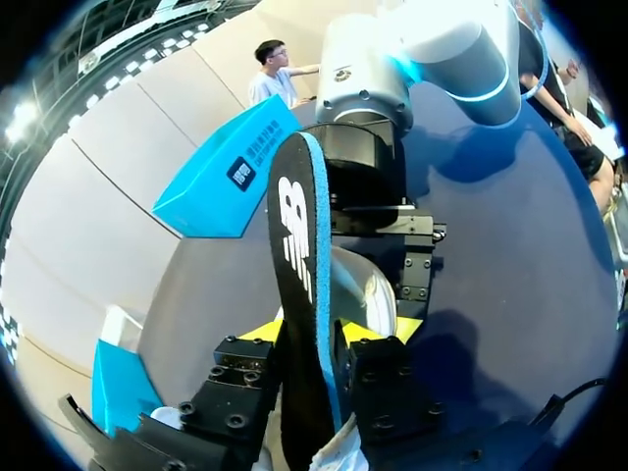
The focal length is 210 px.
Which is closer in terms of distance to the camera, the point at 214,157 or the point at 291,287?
the point at 291,287

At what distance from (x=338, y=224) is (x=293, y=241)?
0.245ft

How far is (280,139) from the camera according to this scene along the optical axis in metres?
0.459

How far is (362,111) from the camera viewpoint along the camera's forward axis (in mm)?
141

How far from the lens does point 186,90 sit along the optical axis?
53.79 inches

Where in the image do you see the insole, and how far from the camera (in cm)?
[295,325], 10.0 cm

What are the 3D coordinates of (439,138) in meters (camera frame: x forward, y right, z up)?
(0.276, 0.216, 0.172)

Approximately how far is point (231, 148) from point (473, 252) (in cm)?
41.6

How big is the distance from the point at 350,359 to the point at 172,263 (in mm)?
604

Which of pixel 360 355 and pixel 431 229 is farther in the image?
pixel 431 229

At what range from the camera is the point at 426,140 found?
288 millimetres

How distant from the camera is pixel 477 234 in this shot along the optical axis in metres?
0.176

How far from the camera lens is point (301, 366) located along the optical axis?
92 millimetres

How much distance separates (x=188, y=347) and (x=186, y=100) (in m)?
2.154

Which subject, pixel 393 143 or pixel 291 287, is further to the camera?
pixel 393 143

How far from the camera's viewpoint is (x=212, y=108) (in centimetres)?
166.3

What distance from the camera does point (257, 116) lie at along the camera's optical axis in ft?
1.295

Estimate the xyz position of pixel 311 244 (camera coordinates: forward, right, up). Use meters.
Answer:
(0.086, 0.000, -0.002)
